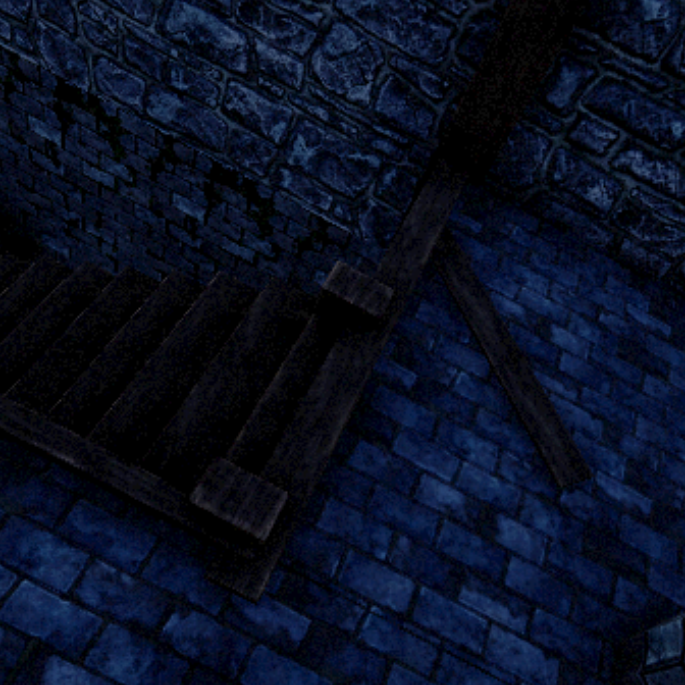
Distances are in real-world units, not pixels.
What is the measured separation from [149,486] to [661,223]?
12.6ft

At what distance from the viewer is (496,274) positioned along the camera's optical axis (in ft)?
14.4

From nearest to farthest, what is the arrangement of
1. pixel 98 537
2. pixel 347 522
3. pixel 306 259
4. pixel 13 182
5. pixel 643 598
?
1. pixel 98 537
2. pixel 347 522
3. pixel 643 598
4. pixel 306 259
5. pixel 13 182

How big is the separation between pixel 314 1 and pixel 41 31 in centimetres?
248

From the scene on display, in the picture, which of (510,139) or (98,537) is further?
(510,139)

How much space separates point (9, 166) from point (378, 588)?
19.8ft

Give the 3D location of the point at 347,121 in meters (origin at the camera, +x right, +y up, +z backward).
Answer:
(0.04, 1.61, -5.03)

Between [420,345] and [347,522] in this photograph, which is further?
[420,345]

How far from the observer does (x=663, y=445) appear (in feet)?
12.8

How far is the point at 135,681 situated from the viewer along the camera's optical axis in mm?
2346

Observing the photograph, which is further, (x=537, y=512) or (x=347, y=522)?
(x=537, y=512)

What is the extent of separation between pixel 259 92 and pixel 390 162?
1.12 metres

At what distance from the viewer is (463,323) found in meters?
4.01

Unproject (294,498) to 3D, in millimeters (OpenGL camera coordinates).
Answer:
(-217, -720, -2914)

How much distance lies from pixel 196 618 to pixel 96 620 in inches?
15.0

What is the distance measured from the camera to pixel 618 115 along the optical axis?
14.0ft

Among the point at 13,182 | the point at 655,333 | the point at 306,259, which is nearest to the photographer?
the point at 655,333

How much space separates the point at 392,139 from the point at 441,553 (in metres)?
3.16

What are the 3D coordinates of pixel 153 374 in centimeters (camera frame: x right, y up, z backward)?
(-105, -19, -362)

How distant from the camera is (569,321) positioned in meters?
4.32

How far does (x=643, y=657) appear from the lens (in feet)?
9.14

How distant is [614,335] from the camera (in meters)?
4.37

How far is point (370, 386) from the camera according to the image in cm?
351
